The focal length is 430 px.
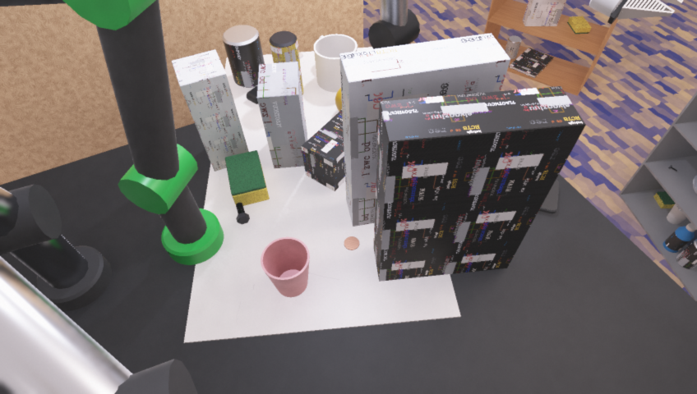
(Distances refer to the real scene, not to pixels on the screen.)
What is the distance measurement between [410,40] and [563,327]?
1.950ft

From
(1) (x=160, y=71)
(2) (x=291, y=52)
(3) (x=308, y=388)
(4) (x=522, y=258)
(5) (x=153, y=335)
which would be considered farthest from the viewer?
(2) (x=291, y=52)

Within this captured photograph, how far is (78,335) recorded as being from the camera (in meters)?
0.272

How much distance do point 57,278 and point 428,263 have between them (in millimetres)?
517

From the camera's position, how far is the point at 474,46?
0.516 metres

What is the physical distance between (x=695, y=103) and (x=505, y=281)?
1.337m

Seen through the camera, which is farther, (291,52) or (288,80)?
(291,52)

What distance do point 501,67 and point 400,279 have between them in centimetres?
32.6

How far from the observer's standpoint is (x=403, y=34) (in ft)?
2.756

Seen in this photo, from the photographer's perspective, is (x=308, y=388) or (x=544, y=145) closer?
(x=544, y=145)

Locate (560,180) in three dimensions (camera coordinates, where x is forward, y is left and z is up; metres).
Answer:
(0.759, -0.375, 0.028)

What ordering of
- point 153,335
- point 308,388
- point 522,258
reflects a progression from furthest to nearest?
point 522,258
point 153,335
point 308,388

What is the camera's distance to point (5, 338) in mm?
248

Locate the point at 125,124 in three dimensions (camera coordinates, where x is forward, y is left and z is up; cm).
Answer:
(45.4, 23.6, 7.7)

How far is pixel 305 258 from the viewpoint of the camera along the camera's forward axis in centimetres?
61.1

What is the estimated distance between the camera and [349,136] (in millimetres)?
550

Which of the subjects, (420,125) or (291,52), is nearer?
(420,125)

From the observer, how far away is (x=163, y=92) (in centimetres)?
42.8

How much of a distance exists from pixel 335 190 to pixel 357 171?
15.7 cm

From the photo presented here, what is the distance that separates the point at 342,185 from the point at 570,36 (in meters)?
1.995

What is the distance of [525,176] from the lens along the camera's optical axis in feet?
1.571

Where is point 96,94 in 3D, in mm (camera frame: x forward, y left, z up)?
(1095, 643, 261)

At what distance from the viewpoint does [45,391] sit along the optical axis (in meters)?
0.245
